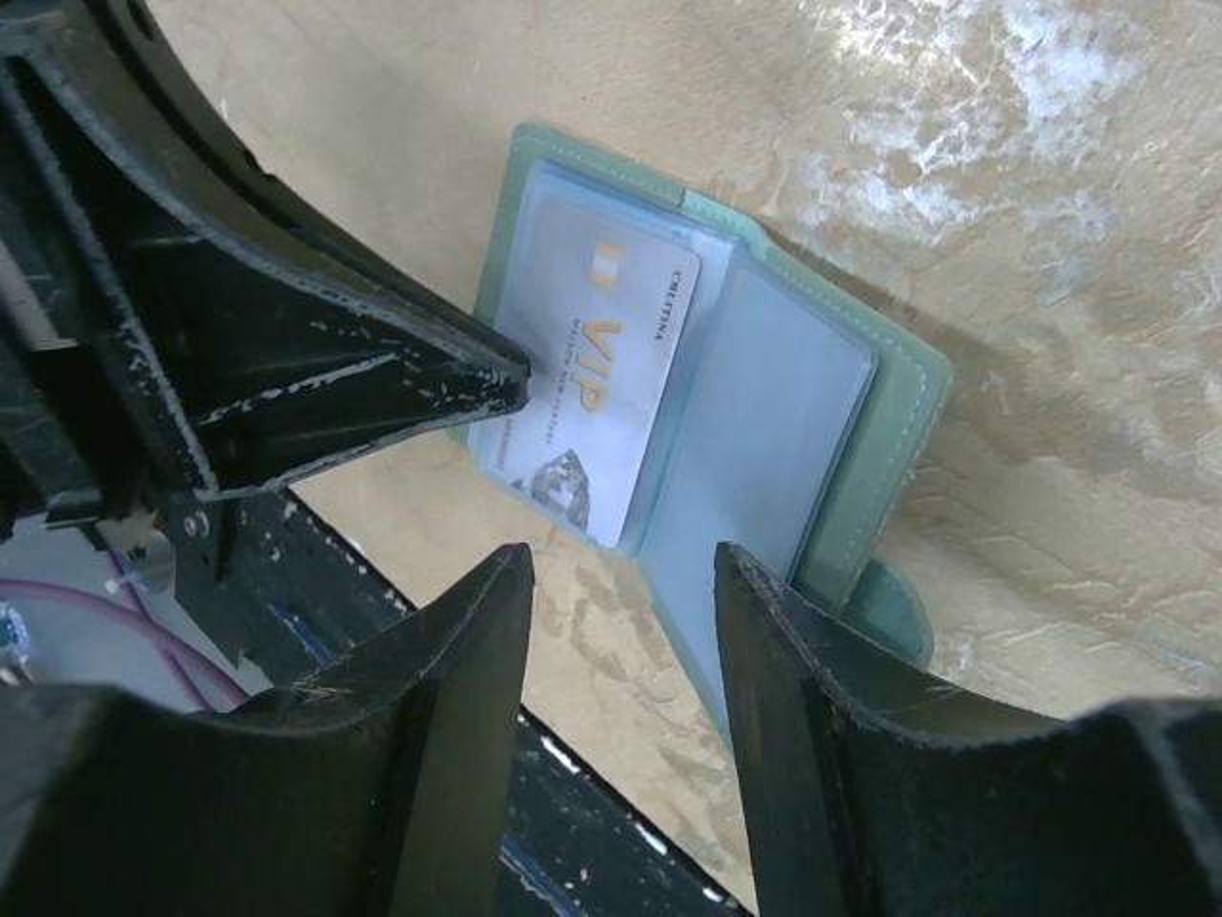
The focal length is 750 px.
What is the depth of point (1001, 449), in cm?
16.3
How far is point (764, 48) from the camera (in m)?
0.171
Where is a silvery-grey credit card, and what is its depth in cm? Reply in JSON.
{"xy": [596, 297], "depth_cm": 19.8}
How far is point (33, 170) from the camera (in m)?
0.122
